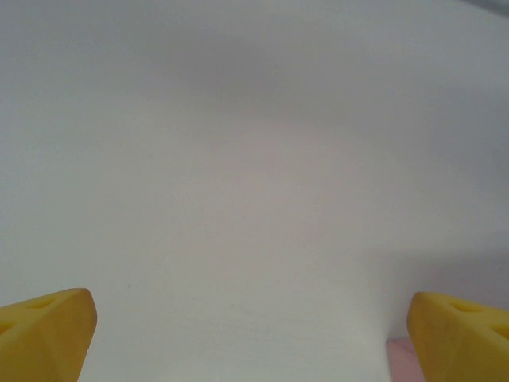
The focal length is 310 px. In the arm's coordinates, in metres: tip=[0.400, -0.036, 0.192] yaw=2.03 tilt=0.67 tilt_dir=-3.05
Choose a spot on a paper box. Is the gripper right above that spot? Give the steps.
Paper box: at (400, 360)
Going straight down, the gripper lands at: (200, 264)
Offset right in the image ≈ 0.183 m
Offset up in the image ≈ -0.088 m
Image right, in the arm's axes = (cos(yaw), sin(yaw)) = (cos(2.03), sin(2.03)) = (-0.443, 0.896)
Image up, in the arm's axes = (-sin(yaw), cos(yaw)) = (-0.896, -0.443)
Move = offset right × image right + offset up × image up = 0.183 × (-0.443, 0.896) + (-0.088) × (-0.896, -0.443) = (-0.002, 0.203) m
Goal = tip + move = (0.400, -0.036) + (-0.002, 0.203) = (0.398, 0.167) m
Length of the move = √((-0.002)² + 0.203²) = 0.203 m
Lined up (within 0.02 m)? 0.203 ≥ 0.02, so no
